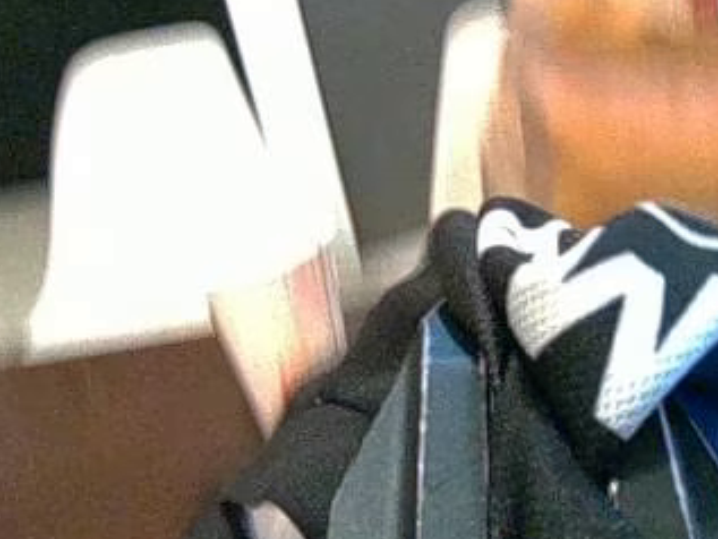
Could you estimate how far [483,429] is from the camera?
8.1 centimetres

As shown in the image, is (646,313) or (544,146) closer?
(646,313)

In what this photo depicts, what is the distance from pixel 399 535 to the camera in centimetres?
7.4

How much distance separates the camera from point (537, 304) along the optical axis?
0.084m

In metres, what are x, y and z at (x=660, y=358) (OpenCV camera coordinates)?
(0.025, 0.007, 0.074)

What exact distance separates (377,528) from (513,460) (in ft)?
0.040

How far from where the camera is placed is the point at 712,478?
0.074 meters

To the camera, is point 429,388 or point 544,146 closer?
point 429,388

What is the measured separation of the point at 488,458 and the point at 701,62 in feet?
0.927

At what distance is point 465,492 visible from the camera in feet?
0.249

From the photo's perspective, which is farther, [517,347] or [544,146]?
[544,146]

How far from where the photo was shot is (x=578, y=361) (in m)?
0.078

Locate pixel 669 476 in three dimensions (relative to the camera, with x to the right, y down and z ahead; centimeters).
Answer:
(2.5, 1.7, 7.3)

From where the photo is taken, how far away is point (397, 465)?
8.0 centimetres

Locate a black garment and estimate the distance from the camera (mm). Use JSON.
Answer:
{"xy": [635, 306], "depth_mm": 78}

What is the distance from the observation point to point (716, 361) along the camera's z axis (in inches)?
3.04

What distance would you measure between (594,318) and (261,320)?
0.443m
